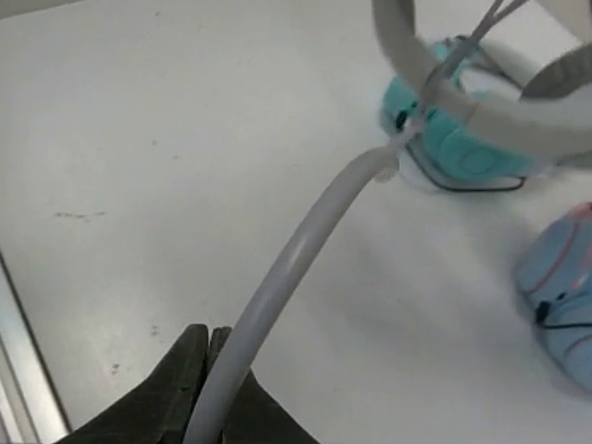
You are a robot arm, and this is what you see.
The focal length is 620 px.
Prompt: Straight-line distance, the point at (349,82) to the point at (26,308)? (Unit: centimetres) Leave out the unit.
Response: 39.9

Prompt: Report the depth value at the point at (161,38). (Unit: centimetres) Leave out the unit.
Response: 65.1

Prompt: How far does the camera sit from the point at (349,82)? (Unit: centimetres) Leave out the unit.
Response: 66.9

